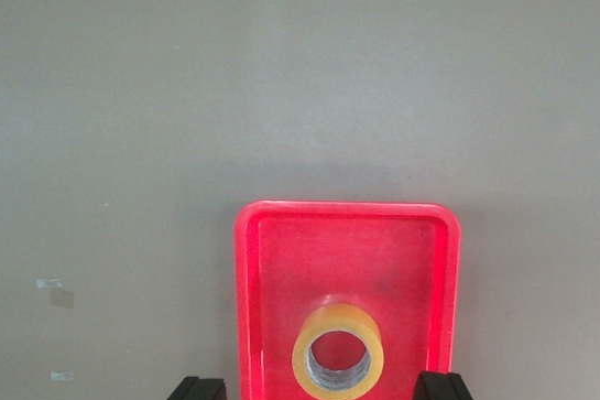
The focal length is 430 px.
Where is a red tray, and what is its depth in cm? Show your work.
Location: (271, 314)
Opposite edges: (238, 326), (454, 331)
Apparent size = √((454 - 238)² + (331 - 326)²) = 216 px
Real size ≈ 26.5 cm
Distance from the camera = focal length × real size / apparent size = 430 × 26.5 / 216 = 52.8 cm
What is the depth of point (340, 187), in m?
0.517
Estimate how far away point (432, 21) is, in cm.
47.8
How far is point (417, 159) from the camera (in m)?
0.508
